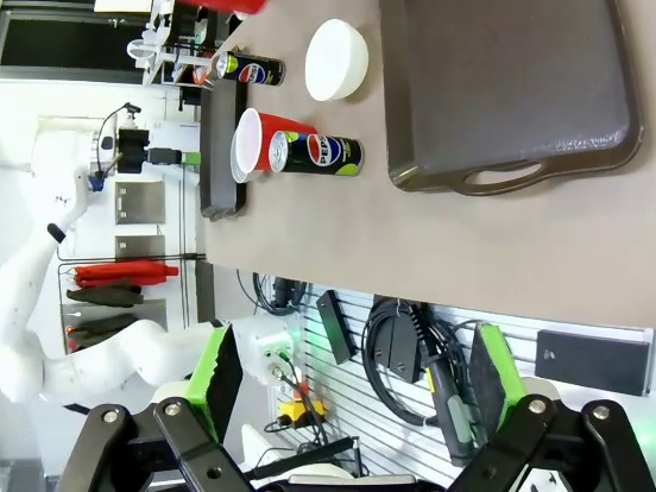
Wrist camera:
[request] Which way should the tray seen at (508, 70) be pushed to move it toward the nearest side edge of the photo, left or right?
[reply] Right
[request] Suppose the planner flips the frame vertically. Which side, right or left, holds the tray seen at (508, 70)?
[reply] Right
